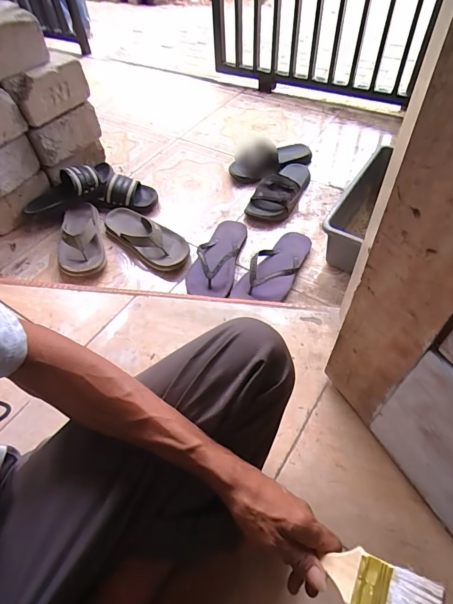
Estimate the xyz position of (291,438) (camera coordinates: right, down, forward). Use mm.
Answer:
(98, 208, 557)

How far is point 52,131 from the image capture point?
3.250 ft

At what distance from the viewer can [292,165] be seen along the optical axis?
3.529ft

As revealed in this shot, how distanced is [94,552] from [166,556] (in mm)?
75

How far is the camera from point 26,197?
3.310 ft

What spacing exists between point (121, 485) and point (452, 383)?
0.348 metres

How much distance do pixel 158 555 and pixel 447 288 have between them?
39.5 centimetres

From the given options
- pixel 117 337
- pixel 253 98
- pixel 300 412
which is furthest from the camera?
pixel 253 98

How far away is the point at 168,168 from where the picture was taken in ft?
3.913

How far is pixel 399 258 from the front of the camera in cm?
36.6

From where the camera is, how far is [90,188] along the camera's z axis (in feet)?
3.385

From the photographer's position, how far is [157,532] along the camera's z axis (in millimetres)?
386

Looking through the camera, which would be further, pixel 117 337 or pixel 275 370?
pixel 117 337

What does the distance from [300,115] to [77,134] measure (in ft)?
2.556

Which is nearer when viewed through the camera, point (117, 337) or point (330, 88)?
point (117, 337)

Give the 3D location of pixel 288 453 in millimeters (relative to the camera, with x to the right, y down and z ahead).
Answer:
(92, 224, 544)

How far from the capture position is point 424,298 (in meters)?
0.358

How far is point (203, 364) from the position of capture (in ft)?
1.369

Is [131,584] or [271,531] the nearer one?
[271,531]

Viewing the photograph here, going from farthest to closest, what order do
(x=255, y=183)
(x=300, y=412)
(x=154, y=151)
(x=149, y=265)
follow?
(x=154, y=151)
(x=255, y=183)
(x=149, y=265)
(x=300, y=412)

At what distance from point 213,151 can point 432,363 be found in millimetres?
1076

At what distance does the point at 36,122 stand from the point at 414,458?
3.568 ft

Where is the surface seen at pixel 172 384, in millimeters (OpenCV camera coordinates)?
(-62, 94, 419)
